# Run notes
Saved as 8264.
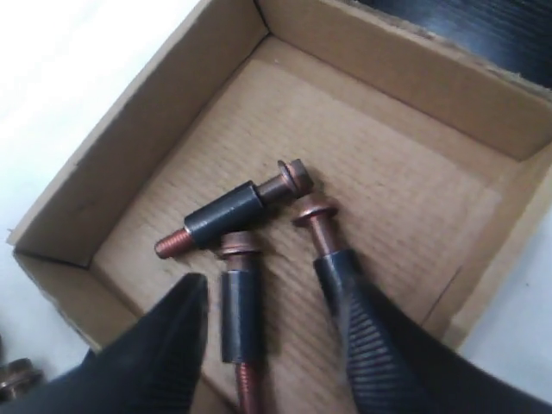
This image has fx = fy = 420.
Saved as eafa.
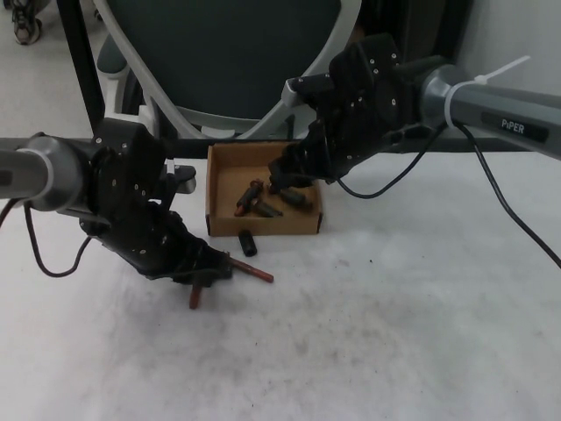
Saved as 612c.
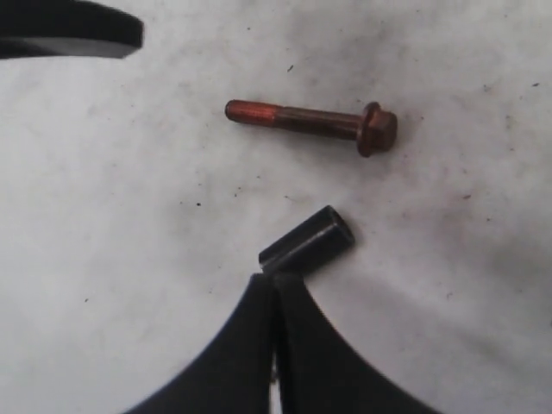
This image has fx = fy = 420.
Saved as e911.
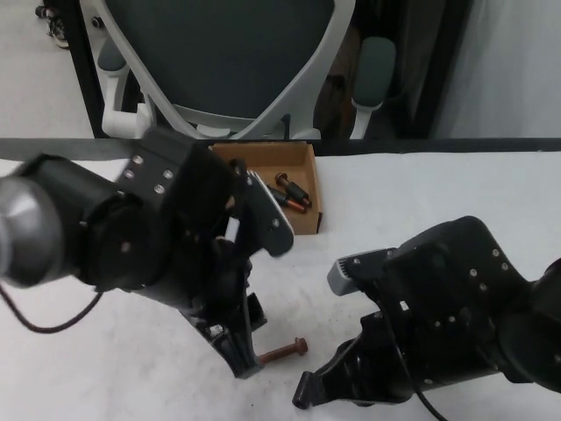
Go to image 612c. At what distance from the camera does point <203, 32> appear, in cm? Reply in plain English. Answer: Around 20.6 cm.
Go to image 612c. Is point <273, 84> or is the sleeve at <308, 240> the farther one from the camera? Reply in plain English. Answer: Point <273, 84> is farther.
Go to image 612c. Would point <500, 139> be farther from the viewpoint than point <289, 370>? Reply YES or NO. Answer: YES
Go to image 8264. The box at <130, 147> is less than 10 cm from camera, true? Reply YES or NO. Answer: NO
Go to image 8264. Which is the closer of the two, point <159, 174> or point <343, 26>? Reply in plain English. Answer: Point <343, 26> is the nearer one.
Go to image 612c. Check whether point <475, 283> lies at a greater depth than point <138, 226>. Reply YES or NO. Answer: NO
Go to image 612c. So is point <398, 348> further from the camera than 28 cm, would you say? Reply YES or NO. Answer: NO
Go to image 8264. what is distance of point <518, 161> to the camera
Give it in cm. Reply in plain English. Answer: Approximately 17.6 cm.
